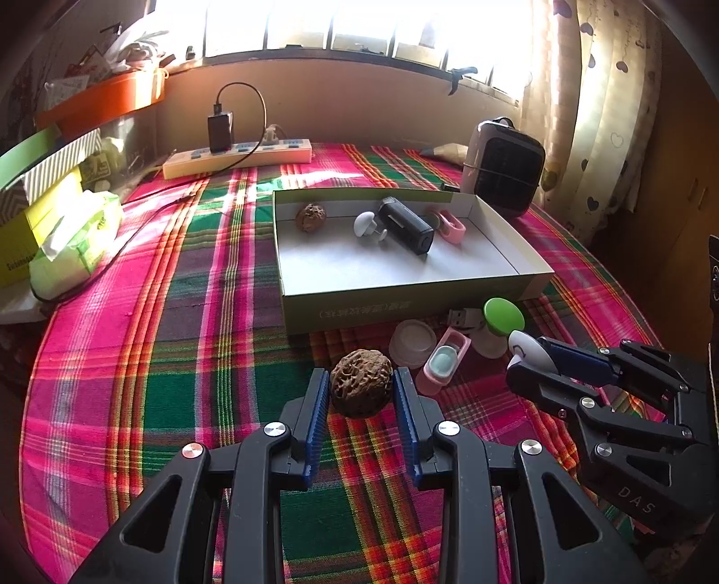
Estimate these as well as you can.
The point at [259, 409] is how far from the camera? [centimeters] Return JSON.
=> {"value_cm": 13.8}
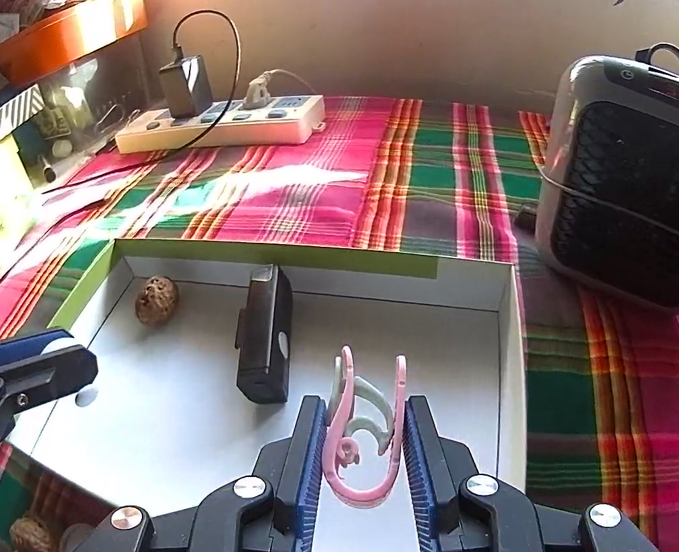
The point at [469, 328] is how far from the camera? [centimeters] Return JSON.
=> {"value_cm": 20.0}
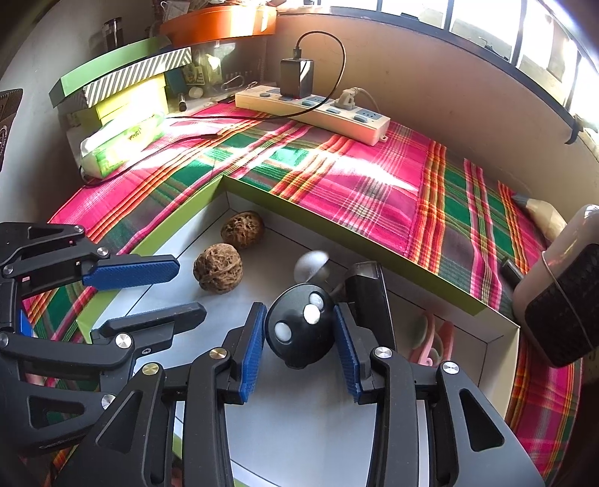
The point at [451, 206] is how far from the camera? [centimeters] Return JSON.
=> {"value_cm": 21.2}
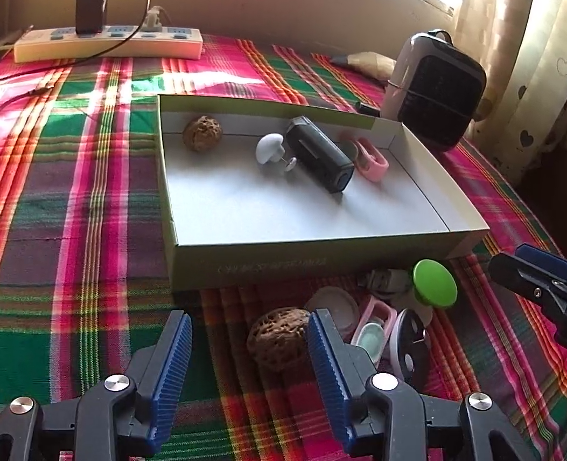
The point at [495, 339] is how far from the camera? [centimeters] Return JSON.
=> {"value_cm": 20.4}
